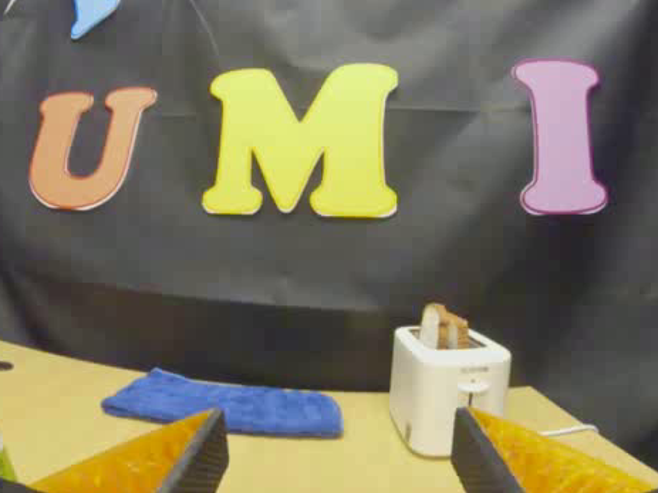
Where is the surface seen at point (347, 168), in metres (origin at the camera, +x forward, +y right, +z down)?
(0.770, 0.032, -0.153)

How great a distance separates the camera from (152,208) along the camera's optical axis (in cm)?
81.7

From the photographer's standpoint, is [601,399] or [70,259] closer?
[601,399]

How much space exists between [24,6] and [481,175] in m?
1.375

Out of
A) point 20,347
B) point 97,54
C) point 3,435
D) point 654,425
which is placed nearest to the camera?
point 3,435

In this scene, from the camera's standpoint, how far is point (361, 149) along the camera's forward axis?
76.7cm

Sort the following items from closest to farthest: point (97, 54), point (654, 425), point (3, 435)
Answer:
1. point (3, 435)
2. point (654, 425)
3. point (97, 54)

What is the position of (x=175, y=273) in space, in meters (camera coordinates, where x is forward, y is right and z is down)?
(0.798, -0.282, 0.059)

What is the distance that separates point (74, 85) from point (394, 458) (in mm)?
1065

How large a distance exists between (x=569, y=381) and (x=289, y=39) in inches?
35.98

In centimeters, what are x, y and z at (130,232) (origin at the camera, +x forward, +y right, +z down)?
(81.7, -38.5, -2.6)

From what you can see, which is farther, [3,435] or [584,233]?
[584,233]

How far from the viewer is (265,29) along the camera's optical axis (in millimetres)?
814

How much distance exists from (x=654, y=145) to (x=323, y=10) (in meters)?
0.713

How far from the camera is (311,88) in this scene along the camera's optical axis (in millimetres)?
791

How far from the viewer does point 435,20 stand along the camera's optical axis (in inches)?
29.92

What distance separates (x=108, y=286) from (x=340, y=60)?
0.666 m

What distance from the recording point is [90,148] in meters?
0.855

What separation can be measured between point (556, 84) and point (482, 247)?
1.149 ft

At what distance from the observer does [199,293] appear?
0.789 meters

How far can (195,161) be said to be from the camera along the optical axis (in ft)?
2.678

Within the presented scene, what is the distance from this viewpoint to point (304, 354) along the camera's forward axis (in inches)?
30.37

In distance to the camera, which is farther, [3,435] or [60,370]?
[60,370]
